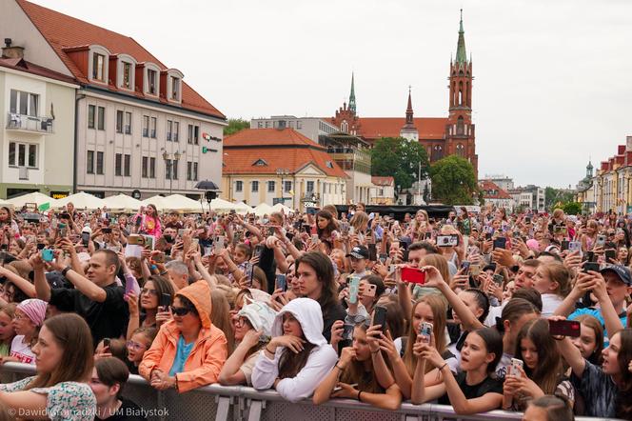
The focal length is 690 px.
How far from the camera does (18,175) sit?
1470 inches

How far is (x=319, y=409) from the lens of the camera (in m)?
4.45

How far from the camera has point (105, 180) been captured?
144ft

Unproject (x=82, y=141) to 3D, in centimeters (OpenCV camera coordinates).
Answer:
(-1420, -419, 4200)

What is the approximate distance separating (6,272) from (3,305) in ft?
1.31

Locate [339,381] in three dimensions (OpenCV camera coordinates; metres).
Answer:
(0.15, 1.11, 4.51)

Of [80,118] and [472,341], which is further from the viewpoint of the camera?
[80,118]

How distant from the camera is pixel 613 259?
307 inches

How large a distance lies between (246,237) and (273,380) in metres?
8.81

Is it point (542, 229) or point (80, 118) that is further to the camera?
point (80, 118)

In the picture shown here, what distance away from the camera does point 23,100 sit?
3788 centimetres

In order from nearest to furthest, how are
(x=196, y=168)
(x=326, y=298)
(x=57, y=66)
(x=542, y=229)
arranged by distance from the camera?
1. (x=326, y=298)
2. (x=542, y=229)
3. (x=57, y=66)
4. (x=196, y=168)

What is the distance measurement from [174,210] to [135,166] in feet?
50.4

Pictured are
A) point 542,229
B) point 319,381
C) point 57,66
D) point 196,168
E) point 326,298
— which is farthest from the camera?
point 196,168

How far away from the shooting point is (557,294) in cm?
618

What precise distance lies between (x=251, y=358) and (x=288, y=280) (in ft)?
5.40

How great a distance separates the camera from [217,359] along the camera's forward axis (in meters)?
4.92

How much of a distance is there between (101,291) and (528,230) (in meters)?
15.4

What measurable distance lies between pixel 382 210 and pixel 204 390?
110ft

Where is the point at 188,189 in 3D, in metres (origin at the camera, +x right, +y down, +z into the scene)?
(-9.68, -1.63, 52.62)

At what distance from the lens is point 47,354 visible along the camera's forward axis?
417 centimetres

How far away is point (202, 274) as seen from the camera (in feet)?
23.9

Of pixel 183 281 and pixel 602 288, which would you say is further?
pixel 183 281
